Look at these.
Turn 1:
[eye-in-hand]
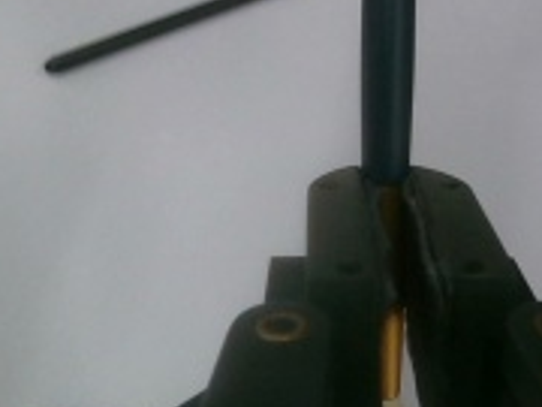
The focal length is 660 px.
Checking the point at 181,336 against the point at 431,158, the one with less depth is the point at 181,336.
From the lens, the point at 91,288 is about 7.8 inches away.
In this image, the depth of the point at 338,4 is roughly 9.7 inches.
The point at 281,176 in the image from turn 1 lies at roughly 8.6 inches from the camera.
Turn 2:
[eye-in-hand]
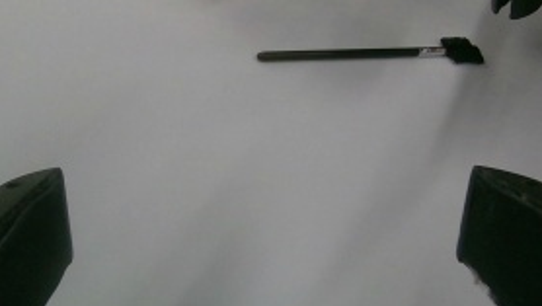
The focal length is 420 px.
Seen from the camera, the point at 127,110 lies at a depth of 8.6 inches.
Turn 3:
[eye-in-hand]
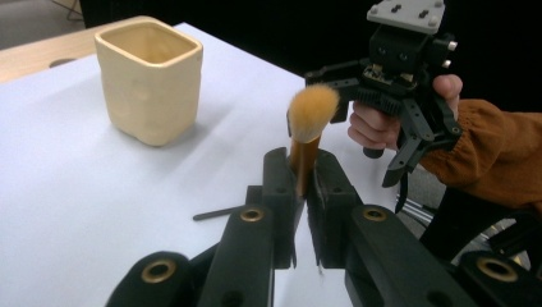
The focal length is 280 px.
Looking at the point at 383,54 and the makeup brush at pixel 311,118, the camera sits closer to the makeup brush at pixel 311,118.
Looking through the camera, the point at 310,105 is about 2.8 inches away.
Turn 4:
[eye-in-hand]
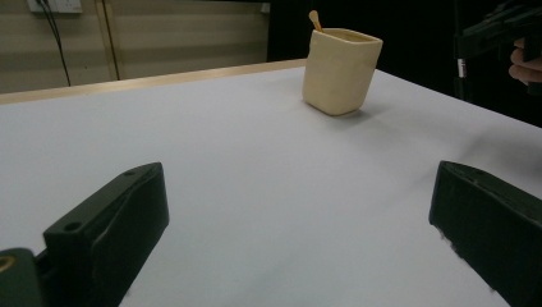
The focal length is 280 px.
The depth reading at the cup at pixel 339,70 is 14.9 inches.
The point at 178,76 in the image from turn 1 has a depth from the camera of 8.8 inches.
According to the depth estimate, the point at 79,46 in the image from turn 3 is 18.2 inches from the camera.
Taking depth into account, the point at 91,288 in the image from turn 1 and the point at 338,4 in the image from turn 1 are 5.3 inches apart.
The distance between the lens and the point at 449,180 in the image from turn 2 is 9.4 inches.
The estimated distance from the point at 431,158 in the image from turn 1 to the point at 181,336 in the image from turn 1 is 4.2 inches.
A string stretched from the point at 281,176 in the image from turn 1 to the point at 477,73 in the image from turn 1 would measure 3.6 inches.
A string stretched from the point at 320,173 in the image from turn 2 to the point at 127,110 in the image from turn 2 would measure 4.2 inches.
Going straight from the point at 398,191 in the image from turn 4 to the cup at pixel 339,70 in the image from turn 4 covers 7.1 inches.
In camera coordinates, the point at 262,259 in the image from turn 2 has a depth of 7.3 inches.
